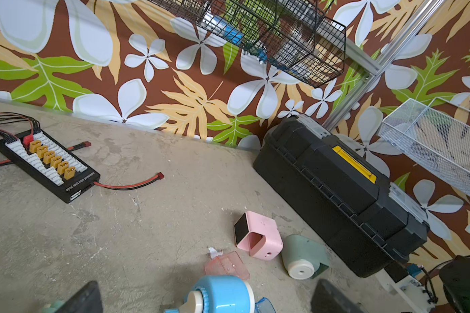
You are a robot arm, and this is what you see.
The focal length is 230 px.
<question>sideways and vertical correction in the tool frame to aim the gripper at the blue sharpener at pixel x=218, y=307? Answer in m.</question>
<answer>0.010 metres right, 0.167 metres down.</answer>
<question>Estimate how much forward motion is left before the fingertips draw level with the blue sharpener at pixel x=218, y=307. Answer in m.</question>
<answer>About 0.101 metres.</answer>
